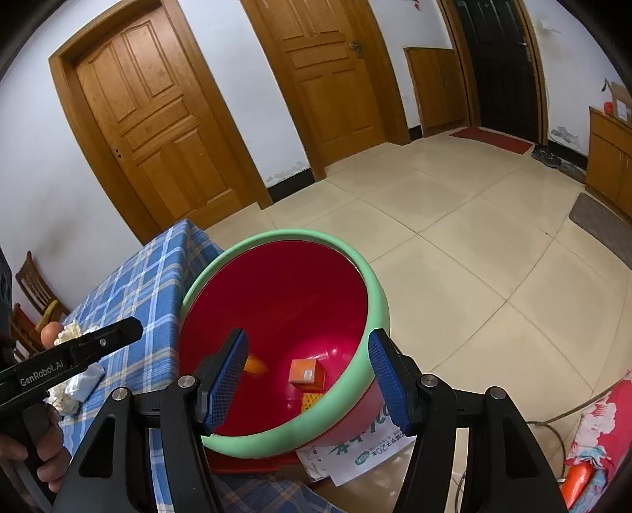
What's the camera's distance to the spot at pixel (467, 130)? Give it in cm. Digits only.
176

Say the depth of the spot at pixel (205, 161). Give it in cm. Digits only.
152

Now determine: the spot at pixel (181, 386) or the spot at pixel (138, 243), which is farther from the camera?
spot at pixel (138, 243)

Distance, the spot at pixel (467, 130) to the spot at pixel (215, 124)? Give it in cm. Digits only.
229

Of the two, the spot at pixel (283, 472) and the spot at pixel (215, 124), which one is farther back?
spot at pixel (215, 124)

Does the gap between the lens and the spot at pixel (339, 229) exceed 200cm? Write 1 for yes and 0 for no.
0

